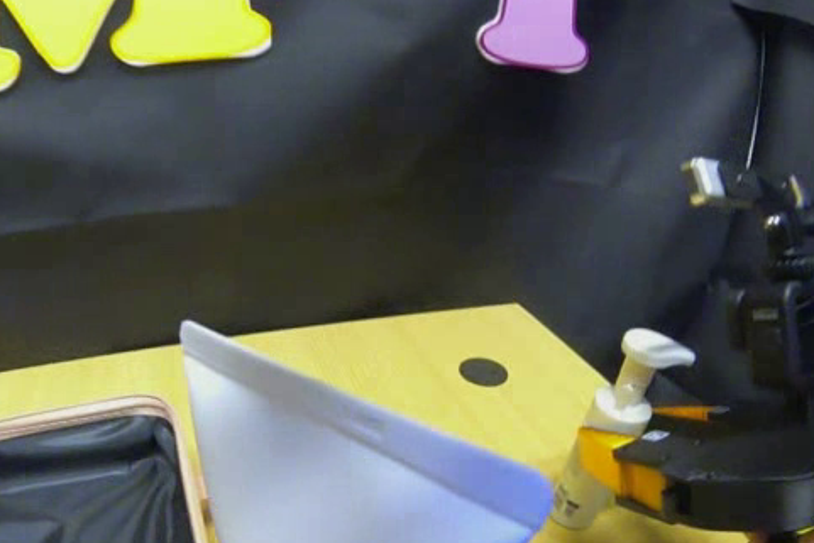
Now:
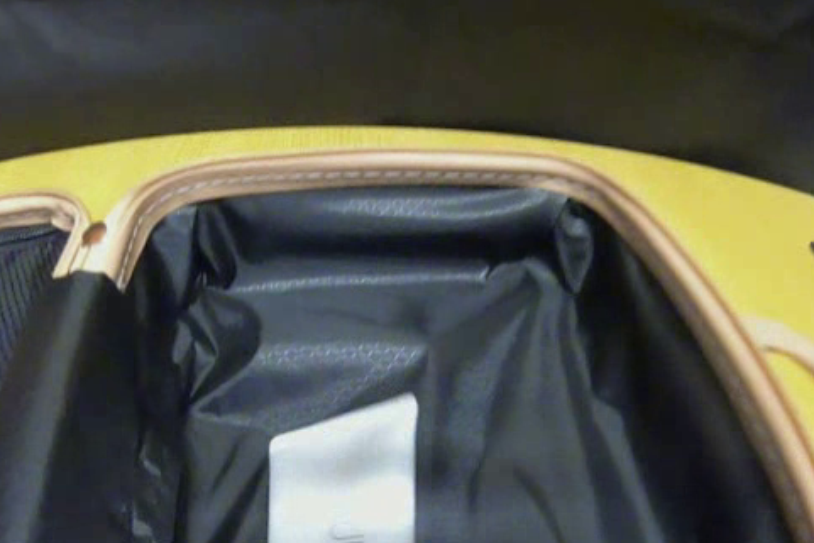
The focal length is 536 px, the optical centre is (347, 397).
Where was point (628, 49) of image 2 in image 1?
[265, 251]
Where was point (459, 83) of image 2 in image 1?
[146, 312]
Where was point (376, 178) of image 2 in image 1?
[45, 423]
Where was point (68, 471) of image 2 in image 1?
out of view
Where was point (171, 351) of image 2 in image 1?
out of view
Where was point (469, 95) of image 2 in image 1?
[156, 318]
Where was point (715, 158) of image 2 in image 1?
[381, 307]
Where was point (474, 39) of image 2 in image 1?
[145, 279]
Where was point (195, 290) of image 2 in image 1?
out of view
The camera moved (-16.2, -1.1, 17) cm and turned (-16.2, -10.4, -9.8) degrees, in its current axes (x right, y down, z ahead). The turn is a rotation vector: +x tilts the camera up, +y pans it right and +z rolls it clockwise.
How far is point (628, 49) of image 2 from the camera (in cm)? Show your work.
Match in image 1: (265, 251)
Lens distortion: too large to triangulate
Depth ≈ 27.6 cm
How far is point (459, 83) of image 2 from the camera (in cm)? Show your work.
Match in image 1: (146, 312)
Lens distortion: too large to triangulate
Depth ≈ 31.8 cm
